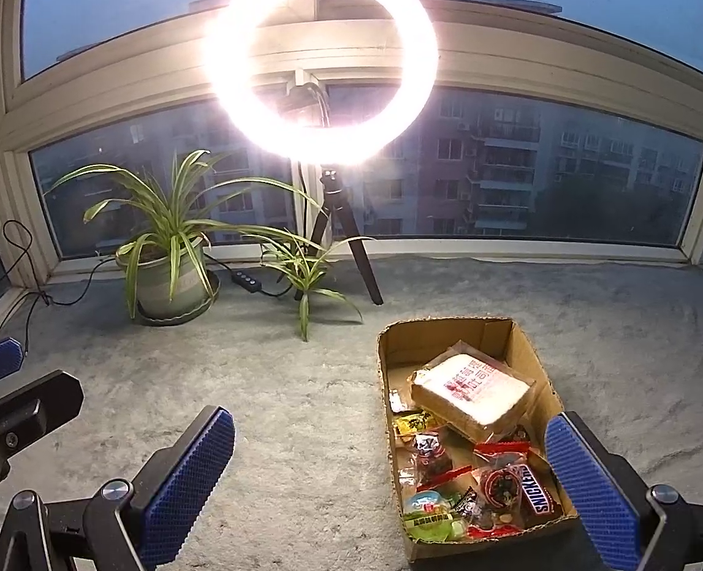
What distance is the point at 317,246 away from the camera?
1.720 ft

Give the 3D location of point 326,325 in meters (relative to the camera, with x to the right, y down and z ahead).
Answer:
(-0.036, 0.056, 0.538)

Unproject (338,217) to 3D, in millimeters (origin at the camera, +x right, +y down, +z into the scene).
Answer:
(-18, -95, 520)

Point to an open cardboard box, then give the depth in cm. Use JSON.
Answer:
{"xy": [514, 338], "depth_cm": 42.2}

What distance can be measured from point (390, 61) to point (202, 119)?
33.3cm

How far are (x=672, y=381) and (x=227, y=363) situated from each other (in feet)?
2.063

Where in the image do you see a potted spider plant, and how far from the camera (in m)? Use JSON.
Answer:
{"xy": [171, 279], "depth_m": 0.457}

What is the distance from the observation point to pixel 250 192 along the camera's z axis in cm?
65.8

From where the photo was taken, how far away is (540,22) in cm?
45.7

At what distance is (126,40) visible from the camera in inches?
17.44

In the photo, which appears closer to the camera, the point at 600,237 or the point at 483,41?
the point at 483,41

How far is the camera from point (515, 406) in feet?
1.081

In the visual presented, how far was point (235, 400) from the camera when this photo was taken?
1.393ft

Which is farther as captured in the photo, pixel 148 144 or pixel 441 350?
pixel 148 144

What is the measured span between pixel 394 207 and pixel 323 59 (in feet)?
0.987

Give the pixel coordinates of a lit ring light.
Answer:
(320, 60)

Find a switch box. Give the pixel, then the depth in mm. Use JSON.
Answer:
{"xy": [247, 279], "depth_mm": 631}

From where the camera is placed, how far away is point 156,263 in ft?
1.592

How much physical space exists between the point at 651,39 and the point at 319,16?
0.632m

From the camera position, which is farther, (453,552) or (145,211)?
(145,211)

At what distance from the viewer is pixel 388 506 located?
1.003 feet
